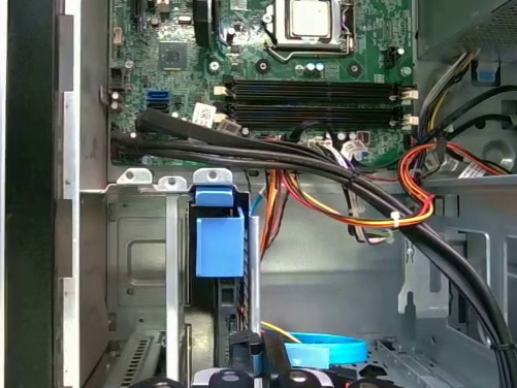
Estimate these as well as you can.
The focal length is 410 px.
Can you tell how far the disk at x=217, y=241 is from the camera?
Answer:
18.0cm
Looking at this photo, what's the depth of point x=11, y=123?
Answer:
15.2cm
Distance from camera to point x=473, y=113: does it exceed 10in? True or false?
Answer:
True
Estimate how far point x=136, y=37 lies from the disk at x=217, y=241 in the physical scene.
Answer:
21.1cm
